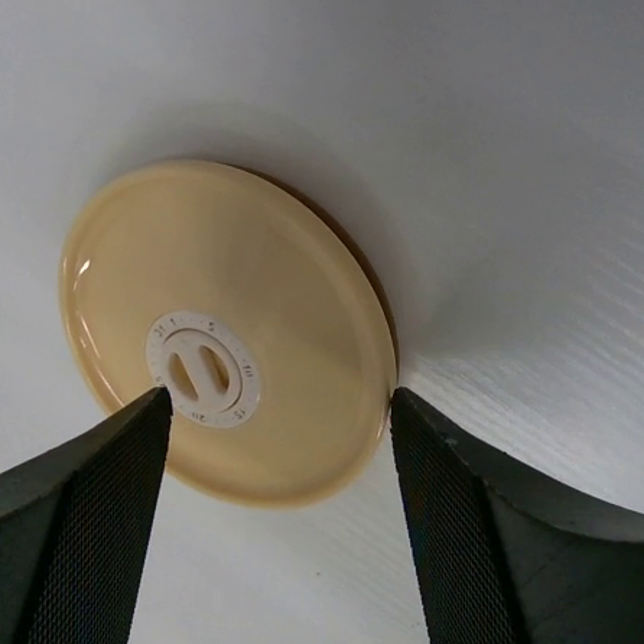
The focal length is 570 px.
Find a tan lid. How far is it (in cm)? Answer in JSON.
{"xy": [210, 290], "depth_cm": 17.0}
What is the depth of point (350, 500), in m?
0.195
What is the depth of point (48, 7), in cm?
16.3
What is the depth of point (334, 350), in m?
0.157
